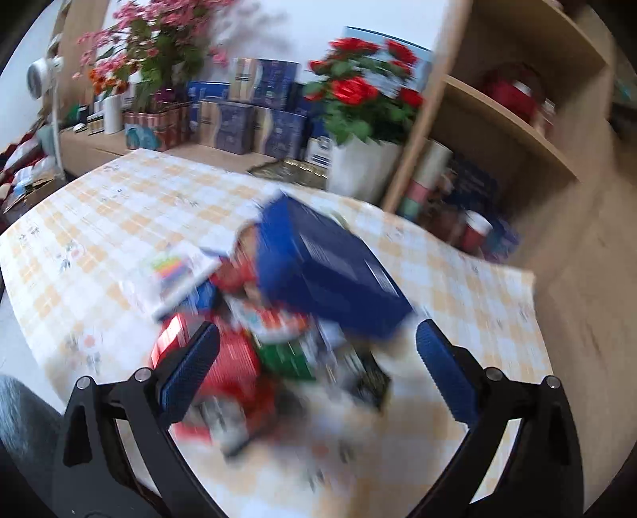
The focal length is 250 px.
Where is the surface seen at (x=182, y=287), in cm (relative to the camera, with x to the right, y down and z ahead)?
(-13.9, 3.3, 22.1)

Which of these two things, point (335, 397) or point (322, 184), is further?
point (322, 184)

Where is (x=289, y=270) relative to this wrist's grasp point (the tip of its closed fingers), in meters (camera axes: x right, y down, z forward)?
(-0.017, -0.028, 0.005)

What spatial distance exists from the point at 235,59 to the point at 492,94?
2.567 ft

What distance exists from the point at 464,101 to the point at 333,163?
362 mm

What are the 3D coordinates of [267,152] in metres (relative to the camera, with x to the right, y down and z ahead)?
(-0.171, -0.343, 0.758)

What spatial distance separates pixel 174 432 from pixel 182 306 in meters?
0.126

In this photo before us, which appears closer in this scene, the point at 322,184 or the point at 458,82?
the point at 458,82

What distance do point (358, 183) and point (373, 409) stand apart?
1.522 ft

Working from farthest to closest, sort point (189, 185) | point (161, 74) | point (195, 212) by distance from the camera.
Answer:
1. point (161, 74)
2. point (189, 185)
3. point (195, 212)

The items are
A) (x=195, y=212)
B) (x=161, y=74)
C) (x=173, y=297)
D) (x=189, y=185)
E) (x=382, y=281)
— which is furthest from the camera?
(x=161, y=74)

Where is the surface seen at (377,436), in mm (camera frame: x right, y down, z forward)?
(59, 182, 193)

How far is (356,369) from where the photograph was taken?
0.755 feet

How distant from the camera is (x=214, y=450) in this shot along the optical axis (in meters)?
0.149

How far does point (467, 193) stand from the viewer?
682mm

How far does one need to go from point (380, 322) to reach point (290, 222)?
9.8 cm

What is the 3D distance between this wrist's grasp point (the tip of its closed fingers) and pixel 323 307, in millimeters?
24

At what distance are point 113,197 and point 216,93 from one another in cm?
61.5

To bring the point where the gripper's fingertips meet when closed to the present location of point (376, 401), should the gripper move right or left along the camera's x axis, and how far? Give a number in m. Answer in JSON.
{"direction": "right", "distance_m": 0.055}

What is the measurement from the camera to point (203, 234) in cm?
35.4

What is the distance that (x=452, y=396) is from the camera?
0.229ft

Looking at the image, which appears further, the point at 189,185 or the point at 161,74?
the point at 161,74

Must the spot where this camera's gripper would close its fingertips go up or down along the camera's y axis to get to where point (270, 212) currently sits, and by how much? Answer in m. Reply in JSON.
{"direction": "up", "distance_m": 0.071}

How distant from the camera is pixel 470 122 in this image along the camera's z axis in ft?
1.973

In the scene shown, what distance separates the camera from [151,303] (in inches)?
7.78

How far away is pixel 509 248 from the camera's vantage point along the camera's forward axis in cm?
55.4

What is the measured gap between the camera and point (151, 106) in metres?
0.680
